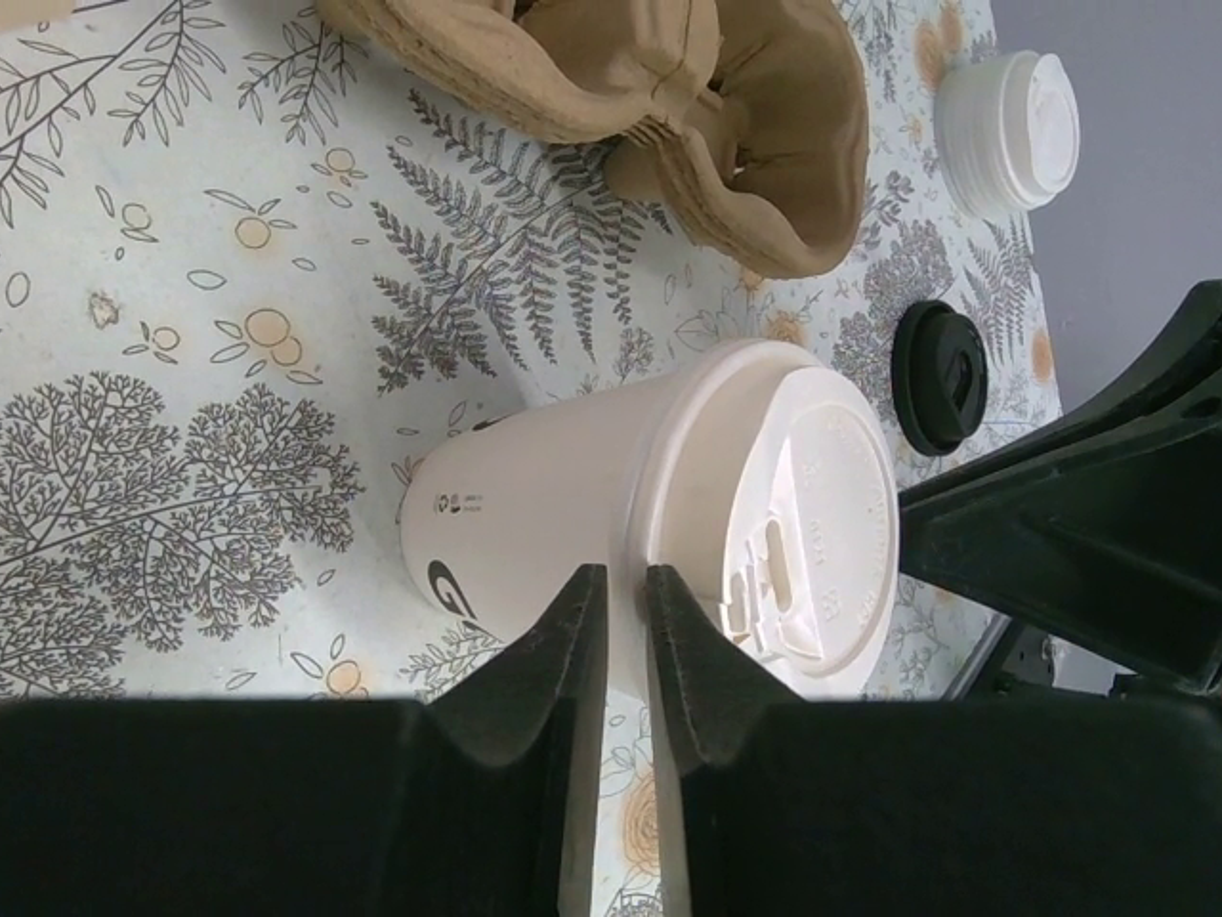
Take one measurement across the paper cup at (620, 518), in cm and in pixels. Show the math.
True size ≈ 13.2 cm
Endpoints: (403, 518), (896, 518)
Size in the image = 896 - 403 = 493 px
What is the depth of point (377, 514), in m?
0.233
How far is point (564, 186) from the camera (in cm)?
28.3
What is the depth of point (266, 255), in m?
0.211
